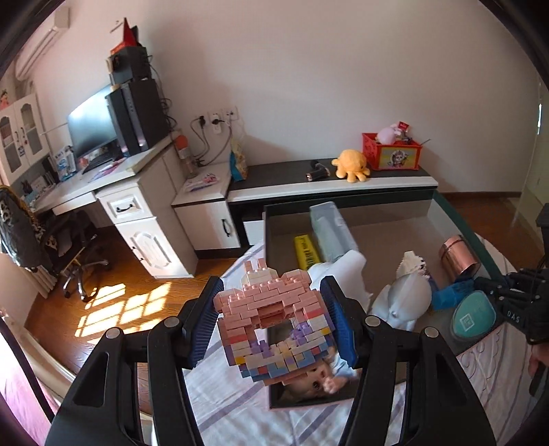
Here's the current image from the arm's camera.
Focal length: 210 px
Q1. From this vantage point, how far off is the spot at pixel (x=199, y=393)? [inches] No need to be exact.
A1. 6 inches

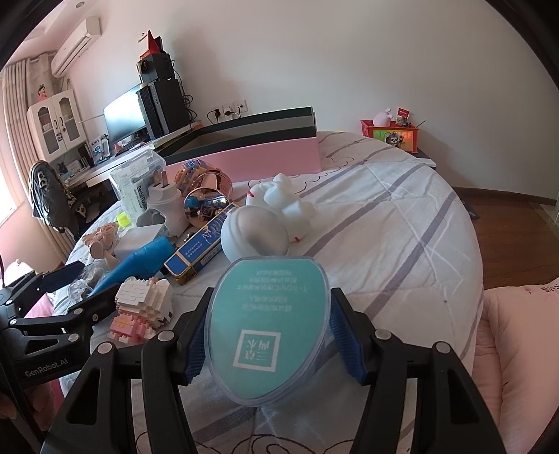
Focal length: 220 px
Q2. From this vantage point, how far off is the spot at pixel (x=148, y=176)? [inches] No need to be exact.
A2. 8 inches

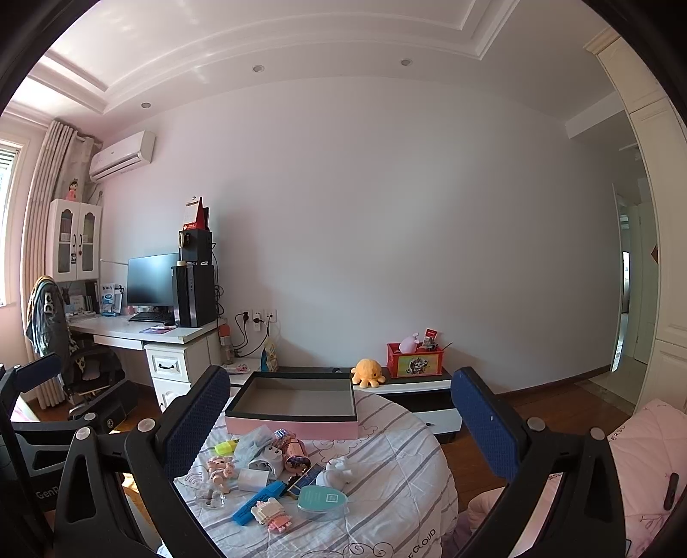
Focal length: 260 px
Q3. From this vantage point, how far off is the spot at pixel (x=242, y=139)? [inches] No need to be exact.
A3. 65 inches

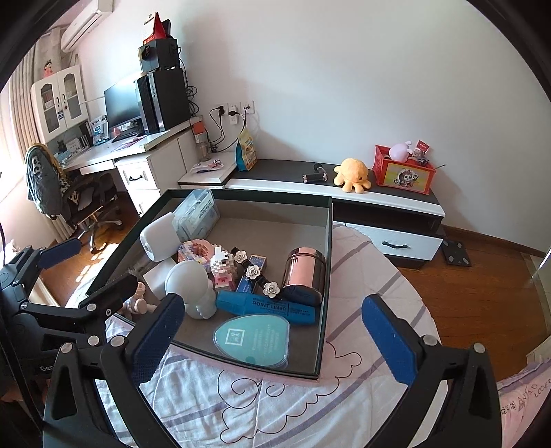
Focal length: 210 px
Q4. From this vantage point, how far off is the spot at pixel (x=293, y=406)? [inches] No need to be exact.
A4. 6 inches

